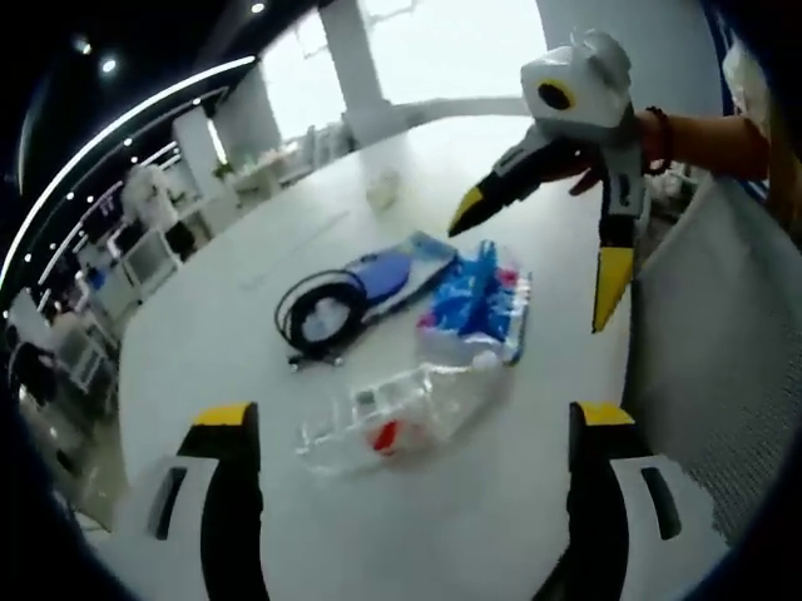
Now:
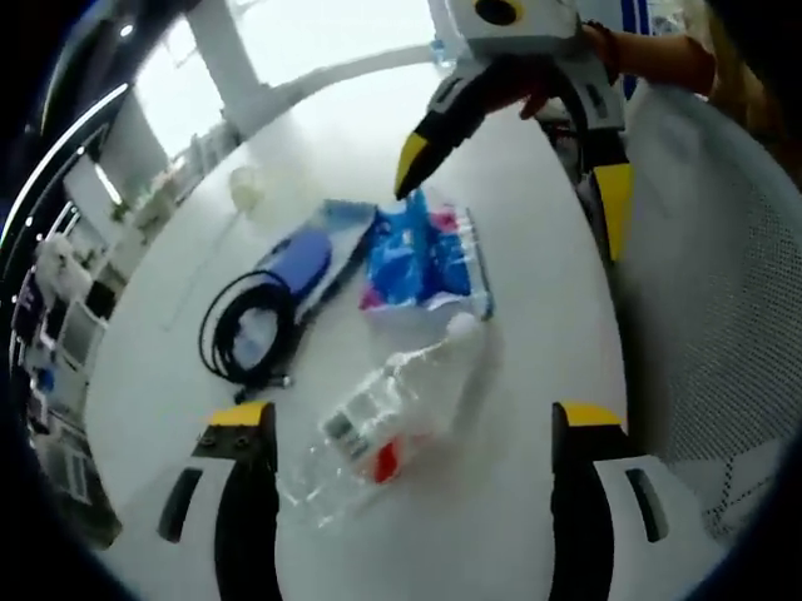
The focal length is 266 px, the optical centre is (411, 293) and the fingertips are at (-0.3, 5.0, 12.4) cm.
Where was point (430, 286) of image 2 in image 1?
[473, 325]
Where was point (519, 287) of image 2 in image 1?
[547, 348]
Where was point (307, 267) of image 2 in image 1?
[386, 281]
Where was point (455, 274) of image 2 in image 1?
[498, 323]
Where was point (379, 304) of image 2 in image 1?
[430, 327]
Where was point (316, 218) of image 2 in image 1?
[406, 244]
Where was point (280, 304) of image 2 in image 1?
[353, 303]
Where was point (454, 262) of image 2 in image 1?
[501, 313]
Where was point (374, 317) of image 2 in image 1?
[423, 335]
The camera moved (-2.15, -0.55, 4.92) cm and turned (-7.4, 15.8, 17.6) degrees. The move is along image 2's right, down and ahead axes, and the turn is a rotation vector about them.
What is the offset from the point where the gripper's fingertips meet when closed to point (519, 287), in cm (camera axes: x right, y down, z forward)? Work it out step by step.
Match in image 1: (547, 348)
Lens distortion: too large to triangulate
Estimated depth ≈ 21.2 cm
Right of the camera ≈ 9.1 cm
Down from the camera ≈ -0.5 cm
Offset = (right, down, depth) − fingertips = (9.1, -0.5, 21.2) − (-0.3, 5.0, 12.4) = (9.4, -5.5, 8.8) cm
Would closing now pinch that exact spot? no
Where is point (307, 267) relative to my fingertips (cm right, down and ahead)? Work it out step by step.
Match in image 1: (386, 281)
Lens distortion: small
Corrected for the turn = (386, 281) rotated by (7.4, -15.8, -17.6) degrees = (300, 265)
Parallax in x = 300 − 307 = -7 px, too small to triangulate
Estimated depth ≈ 26.4 cm
Right of the camera ≈ -10.9 cm
Down from the camera ≈ -2.8 cm
Offset = (right, down, depth) − fingertips = (-10.9, -2.8, 26.4) − (-0.3, 5.0, 12.4) = (-10.6, -7.8, 14.0) cm
Would closing now pinch that exact spot? no
